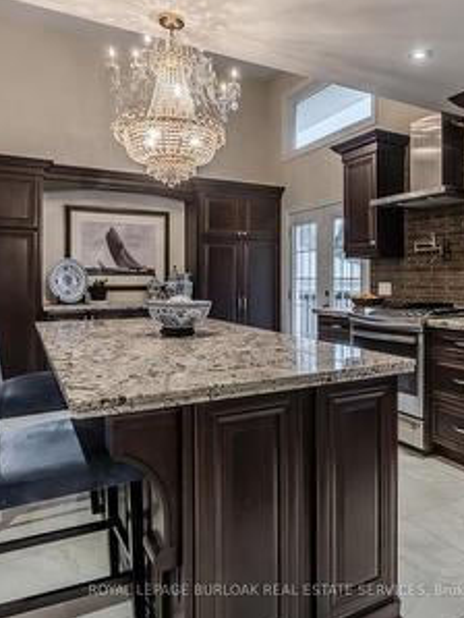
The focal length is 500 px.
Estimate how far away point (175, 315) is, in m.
2.428
